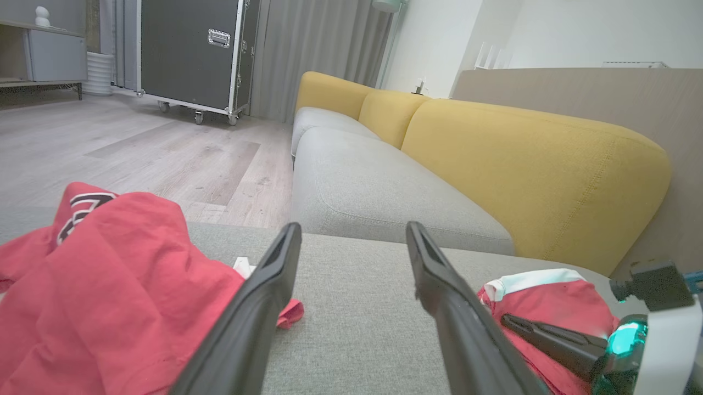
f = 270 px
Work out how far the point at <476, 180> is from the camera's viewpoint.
Close to 0.96 m.
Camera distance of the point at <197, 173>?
That's 1.35 m.
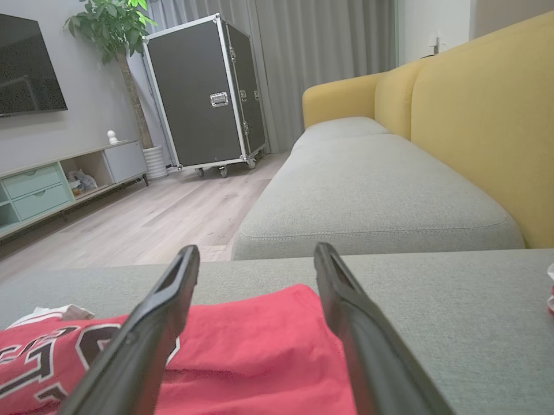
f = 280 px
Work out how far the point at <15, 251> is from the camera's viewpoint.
Close to 1.74 m.
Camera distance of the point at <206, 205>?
That's 1.98 m.
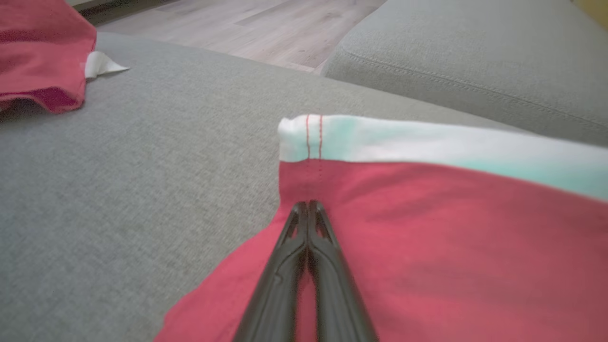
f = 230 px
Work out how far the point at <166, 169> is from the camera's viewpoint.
Close to 0.13 m.
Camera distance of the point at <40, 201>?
That's 0.12 m.
